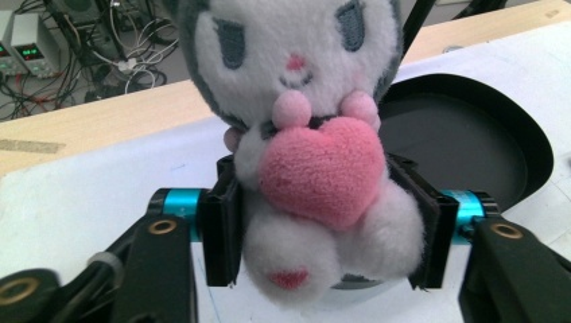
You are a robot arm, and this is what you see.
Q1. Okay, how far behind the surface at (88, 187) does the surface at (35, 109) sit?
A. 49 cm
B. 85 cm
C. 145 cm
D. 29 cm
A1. B

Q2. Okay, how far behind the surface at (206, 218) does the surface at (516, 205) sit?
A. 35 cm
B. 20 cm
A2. B

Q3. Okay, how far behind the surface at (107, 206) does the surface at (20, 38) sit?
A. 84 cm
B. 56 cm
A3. A

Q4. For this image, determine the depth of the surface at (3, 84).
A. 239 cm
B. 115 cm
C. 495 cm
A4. B

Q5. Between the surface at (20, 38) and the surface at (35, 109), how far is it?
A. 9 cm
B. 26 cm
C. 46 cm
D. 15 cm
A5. B

